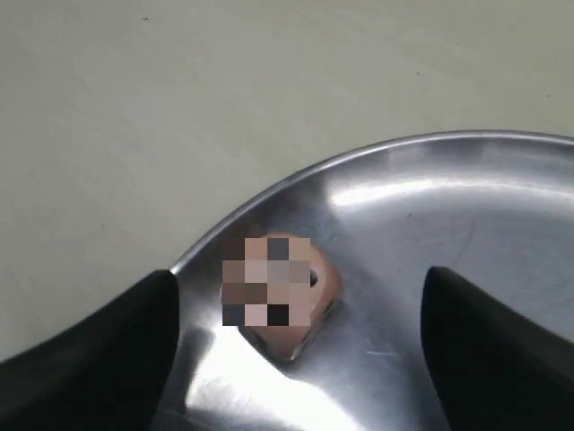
Prompt: Tell me whether the tan die at column 285, row 297 is closer to the camera than the steel plate at column 466, row 206.
Response: yes

Prompt: Estimate depth: the surface at column 473, row 386. Use mm. Roughly is fine.
Response: roughly 91 millimetres

Prompt: How far is the surface at column 547, row 39 from where the picture was taken? Use mm. Roughly is fine.
Response: roughly 226 millimetres

Prompt: Give me the range from the camera to the surface at column 552, row 43. Use mm. Roughly is fine.
Response: roughly 224 millimetres

Prompt: From the camera, how far is the surface at column 219, row 371? Use mm. Roughly is fine.
Response: roughly 144 millimetres

Prompt: At what distance from the camera does the surface at column 407, row 356 appear? Use mm. Roughly is fine.
Response: roughly 146 millimetres

Prompt: What is the Euclidean distance between the steel plate at column 466, row 206 and the tan die at column 285, row 297? Use mm. Roughly is fine.
Response: roughly 84 millimetres

